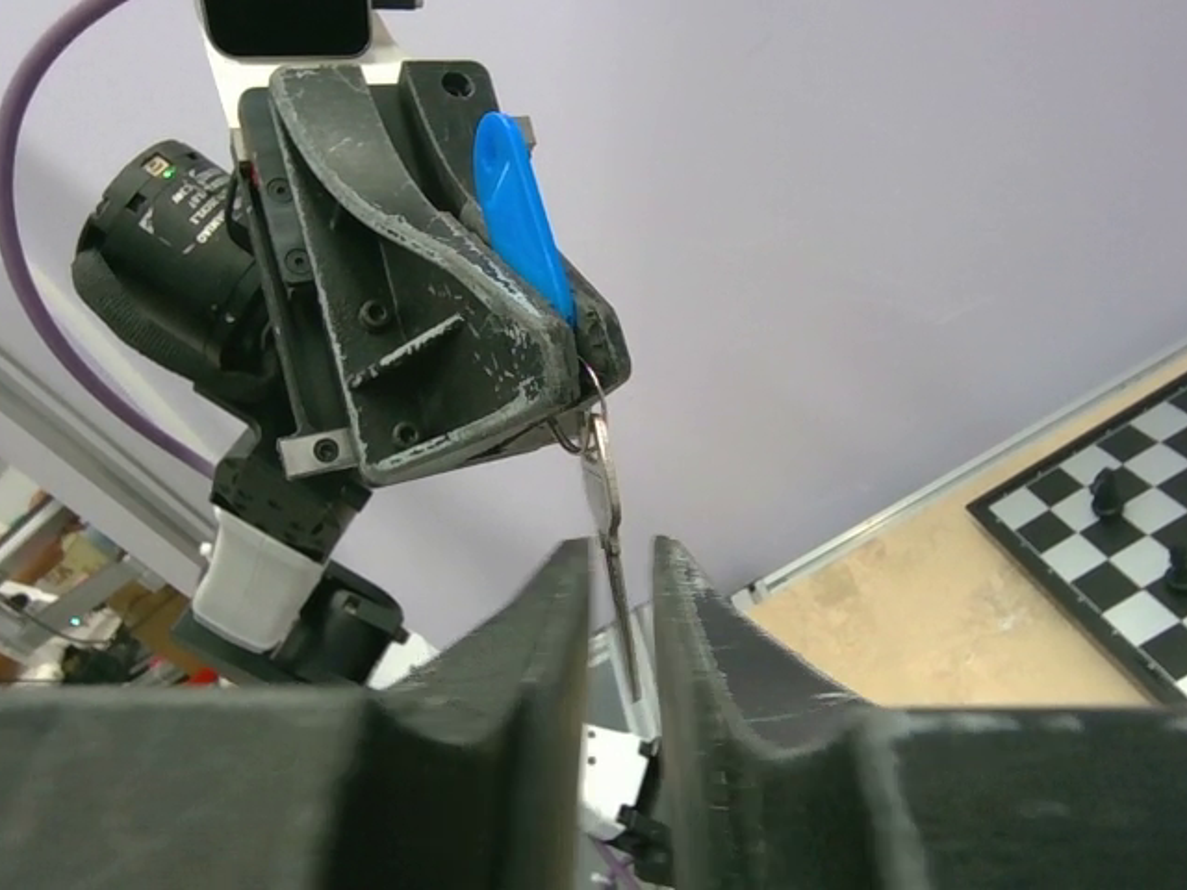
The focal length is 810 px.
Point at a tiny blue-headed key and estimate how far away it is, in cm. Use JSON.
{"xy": [503, 167], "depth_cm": 14.5}
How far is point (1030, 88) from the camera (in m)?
0.660
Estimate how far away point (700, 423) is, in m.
0.773
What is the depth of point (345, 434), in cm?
20.0
